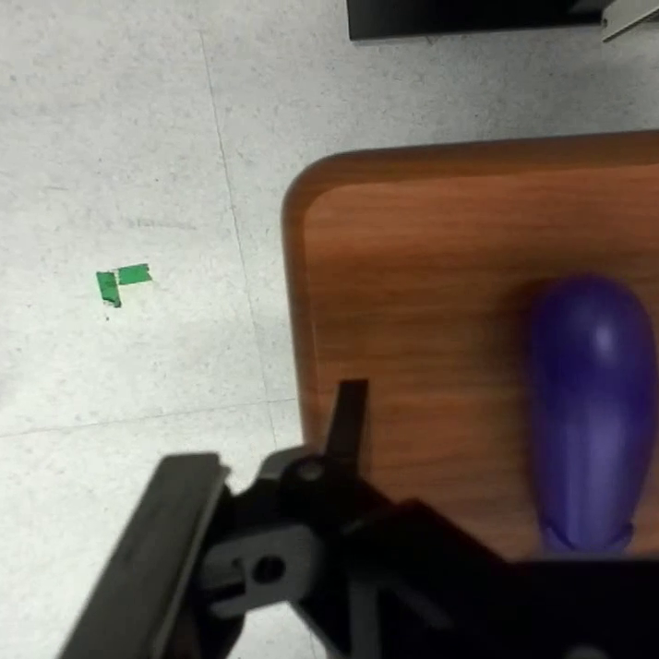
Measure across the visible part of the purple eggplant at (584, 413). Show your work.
True size ≈ 3.1 cm
Opposite edges: (532, 413), (657, 413)
Size in pixels = 657 - 532 = 125 px
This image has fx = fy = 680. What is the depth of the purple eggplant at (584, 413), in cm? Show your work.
Depth = focal length · true size / size in pixels = 680 · 3.1 / 125 = 16.9 cm
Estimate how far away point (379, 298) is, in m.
0.175
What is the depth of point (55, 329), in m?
0.965
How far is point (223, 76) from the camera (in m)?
0.884
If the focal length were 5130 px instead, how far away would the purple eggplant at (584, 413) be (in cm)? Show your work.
Depth = focal length · true size / size in pixels = 5130 · 3.1 / 125 = 127.2 cm
